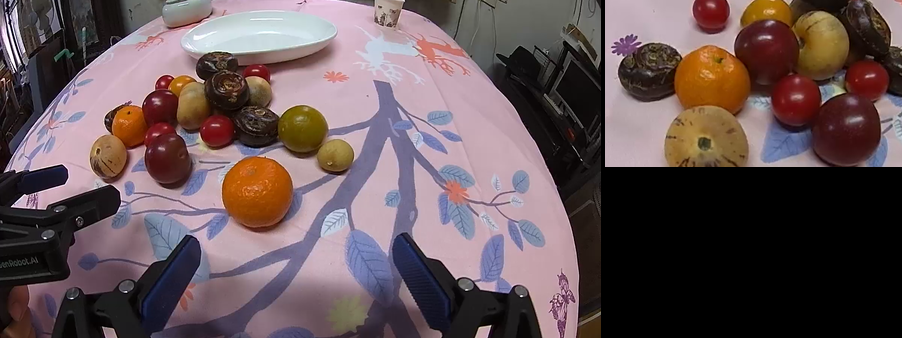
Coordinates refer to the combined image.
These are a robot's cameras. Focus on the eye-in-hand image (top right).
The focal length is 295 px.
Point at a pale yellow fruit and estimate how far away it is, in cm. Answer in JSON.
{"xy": [821, 45], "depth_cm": 18.0}
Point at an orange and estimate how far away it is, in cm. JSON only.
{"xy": [712, 78], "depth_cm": 15.7}
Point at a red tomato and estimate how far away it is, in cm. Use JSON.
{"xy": [795, 100], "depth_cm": 16.5}
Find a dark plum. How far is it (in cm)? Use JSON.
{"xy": [847, 130], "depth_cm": 14.6}
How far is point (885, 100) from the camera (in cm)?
20.2
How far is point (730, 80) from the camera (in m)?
0.160
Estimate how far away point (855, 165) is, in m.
0.169
